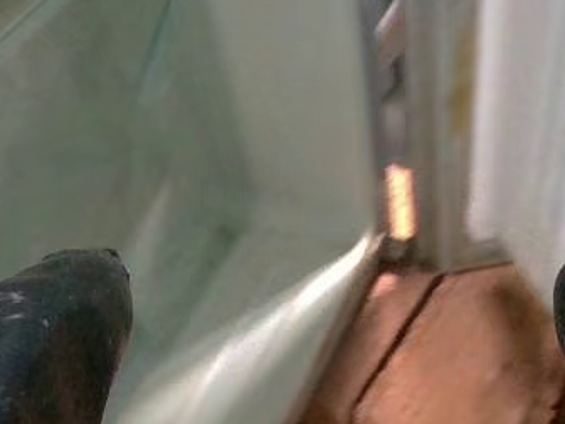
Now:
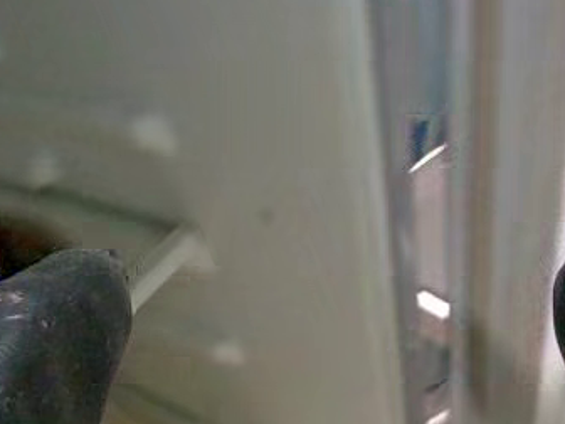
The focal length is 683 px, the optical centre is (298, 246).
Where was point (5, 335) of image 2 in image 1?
on the gripper
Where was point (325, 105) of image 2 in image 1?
out of view
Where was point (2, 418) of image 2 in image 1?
on the gripper
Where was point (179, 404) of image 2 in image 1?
out of view
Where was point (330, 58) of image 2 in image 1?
out of view
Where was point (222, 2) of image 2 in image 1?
out of view
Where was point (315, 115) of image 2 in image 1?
out of view
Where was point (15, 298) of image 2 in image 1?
on the gripper
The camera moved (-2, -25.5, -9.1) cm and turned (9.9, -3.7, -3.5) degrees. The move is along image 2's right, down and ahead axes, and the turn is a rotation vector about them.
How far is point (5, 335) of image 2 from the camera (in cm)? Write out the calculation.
Match in image 1: it moves with the camera, so can't triangulate
Depth ≈ 6.9 cm
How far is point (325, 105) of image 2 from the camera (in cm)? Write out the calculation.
Match in image 1: out of view, so can't triangulate
Depth ≈ 20.6 cm
